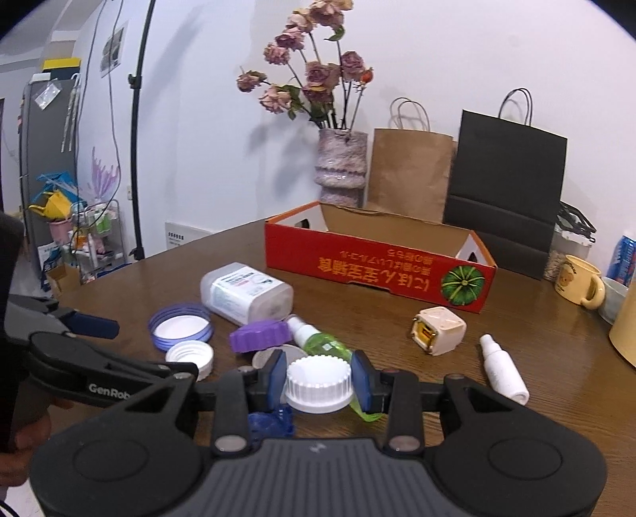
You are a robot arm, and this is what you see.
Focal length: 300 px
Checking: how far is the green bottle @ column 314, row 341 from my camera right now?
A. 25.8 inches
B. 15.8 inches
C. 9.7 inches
C.
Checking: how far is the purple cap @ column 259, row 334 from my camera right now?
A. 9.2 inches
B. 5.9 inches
A.
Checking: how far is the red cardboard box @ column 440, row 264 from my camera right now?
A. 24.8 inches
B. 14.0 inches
B.
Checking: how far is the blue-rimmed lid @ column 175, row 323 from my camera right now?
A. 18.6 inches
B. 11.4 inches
B.
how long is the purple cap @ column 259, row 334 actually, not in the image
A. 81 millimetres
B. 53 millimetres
B.
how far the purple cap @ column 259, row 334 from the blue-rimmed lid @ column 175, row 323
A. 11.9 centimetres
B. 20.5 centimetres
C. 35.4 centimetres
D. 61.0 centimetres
A.
